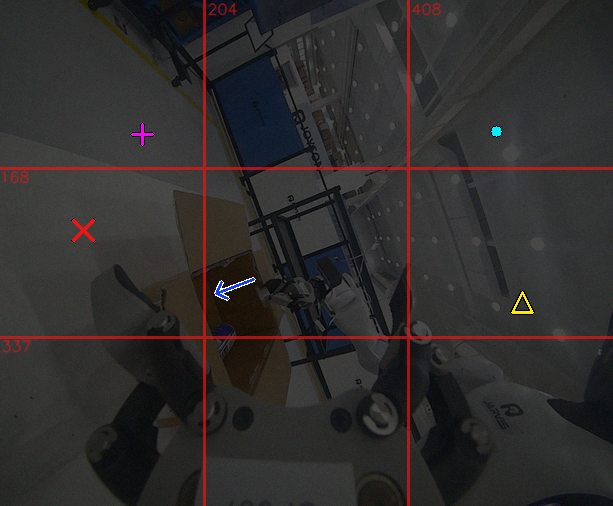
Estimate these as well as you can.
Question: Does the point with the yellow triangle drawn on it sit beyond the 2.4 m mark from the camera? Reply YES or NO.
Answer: YES

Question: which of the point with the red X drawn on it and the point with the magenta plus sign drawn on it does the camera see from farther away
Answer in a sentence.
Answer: Of the point with the red X drawn on it and the point with the magenta plus sign drawn on it, the more distant from the viewpoint is the point with the magenta plus sign drawn on it.

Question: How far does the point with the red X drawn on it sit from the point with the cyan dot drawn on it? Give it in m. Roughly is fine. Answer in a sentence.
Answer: From the point with the cyan dot drawn on it to the point with the red X drawn on it it is 5.6 m.

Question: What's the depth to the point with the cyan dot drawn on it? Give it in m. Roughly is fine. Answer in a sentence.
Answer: In camera coordinates, the point with the cyan dot drawn on it has a depth of 3.7 m.

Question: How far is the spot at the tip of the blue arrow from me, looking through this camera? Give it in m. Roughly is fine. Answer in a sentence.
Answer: The camera is separated from the spot at the tip of the blue arrow by 0.7 m.

